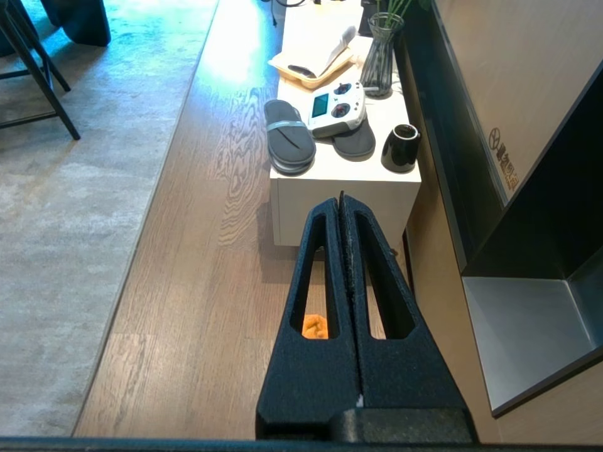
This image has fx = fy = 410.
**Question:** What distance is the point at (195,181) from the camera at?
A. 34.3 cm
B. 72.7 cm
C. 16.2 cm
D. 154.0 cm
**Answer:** D.

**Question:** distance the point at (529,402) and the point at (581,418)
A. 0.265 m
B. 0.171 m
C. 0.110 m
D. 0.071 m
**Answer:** C.

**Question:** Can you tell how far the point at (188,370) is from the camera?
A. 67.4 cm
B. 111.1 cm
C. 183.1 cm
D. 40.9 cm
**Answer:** B.

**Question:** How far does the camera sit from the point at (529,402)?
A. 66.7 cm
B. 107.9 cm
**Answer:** A.

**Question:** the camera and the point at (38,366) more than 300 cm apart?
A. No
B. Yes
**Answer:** A.

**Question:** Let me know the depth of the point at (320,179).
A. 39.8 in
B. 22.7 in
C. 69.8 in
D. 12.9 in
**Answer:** A.

